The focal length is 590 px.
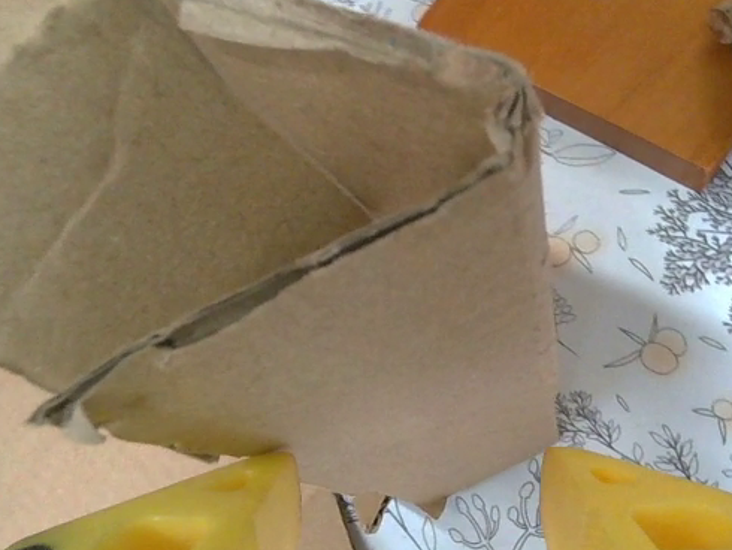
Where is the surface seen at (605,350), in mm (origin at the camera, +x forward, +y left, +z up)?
(181, -76, -24)

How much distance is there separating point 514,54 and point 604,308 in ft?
0.307

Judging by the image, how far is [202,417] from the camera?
0.262 feet

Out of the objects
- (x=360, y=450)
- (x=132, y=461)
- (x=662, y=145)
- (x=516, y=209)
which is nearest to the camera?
(x=516, y=209)

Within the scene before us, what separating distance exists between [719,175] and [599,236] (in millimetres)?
43

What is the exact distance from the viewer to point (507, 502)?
18.2 centimetres

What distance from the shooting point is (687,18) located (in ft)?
0.583

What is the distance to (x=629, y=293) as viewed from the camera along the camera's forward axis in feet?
0.597

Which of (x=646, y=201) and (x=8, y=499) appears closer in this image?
(x=646, y=201)

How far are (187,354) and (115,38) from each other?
0.036 m

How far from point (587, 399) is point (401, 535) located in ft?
0.247

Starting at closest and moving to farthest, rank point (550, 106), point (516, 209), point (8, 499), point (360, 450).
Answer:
point (516, 209) → point (360, 450) → point (550, 106) → point (8, 499)

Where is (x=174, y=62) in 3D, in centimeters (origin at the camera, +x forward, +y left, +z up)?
(6.8, 2.2, 2.5)

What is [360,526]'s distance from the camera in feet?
0.653

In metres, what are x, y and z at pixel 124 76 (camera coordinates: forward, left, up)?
(0.068, 0.028, 0.023)

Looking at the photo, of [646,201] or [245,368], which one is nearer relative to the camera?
[245,368]

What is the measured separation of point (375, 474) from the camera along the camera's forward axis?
0.135 m

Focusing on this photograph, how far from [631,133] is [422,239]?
0.147 m

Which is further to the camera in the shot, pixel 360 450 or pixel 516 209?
pixel 360 450

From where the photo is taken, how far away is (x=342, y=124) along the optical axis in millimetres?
68

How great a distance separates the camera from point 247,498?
0.077m

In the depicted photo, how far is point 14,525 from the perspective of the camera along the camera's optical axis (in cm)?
25.7

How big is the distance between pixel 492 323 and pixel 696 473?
0.402 ft
